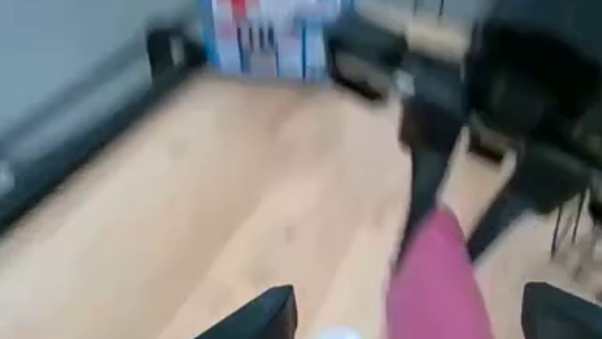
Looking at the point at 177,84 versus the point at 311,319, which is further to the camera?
the point at 177,84

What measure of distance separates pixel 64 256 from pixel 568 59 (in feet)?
1.26

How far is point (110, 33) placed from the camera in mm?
2487

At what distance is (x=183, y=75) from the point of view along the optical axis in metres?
0.59

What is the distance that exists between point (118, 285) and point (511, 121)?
0.31 m

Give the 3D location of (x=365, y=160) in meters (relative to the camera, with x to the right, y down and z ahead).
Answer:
(0.066, -0.009, 0.504)

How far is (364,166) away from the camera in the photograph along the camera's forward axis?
497 millimetres

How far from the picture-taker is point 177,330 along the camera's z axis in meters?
0.36

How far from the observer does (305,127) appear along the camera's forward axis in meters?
0.54

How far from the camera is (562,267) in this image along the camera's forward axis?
0.40 m

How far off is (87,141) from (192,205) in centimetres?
12.2

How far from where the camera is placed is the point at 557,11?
169 mm

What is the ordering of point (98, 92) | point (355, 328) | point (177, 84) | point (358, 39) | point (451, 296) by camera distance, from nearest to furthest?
point (451, 296) < point (358, 39) < point (355, 328) < point (177, 84) < point (98, 92)

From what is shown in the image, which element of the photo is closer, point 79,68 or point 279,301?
point 279,301

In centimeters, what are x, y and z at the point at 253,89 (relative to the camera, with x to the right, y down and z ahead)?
(-5.3, -9.1, 59.2)

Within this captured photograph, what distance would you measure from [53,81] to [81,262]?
6.551ft

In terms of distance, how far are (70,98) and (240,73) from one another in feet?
5.61

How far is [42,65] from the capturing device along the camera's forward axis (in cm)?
226.4

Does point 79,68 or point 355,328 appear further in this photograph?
point 79,68

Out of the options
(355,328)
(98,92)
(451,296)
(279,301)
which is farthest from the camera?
(98,92)

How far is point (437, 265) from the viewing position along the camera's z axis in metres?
0.19

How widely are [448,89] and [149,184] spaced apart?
12.87 inches

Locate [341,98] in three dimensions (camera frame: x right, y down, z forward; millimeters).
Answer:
(48, -81, 586)
